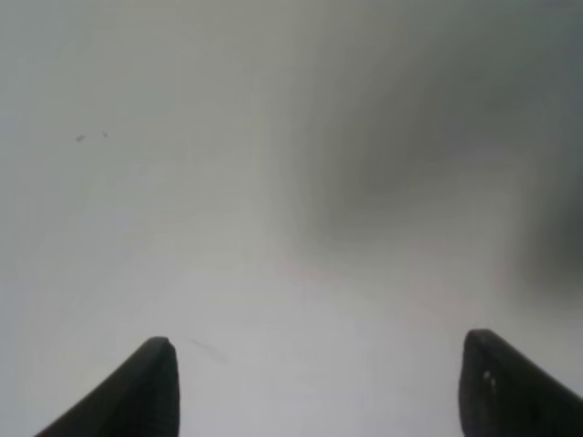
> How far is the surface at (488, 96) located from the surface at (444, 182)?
about 2.2 cm
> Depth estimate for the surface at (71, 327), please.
about 19.0 cm
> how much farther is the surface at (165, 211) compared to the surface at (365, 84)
about 3.0 cm
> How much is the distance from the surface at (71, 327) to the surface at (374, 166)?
about 11.9 cm
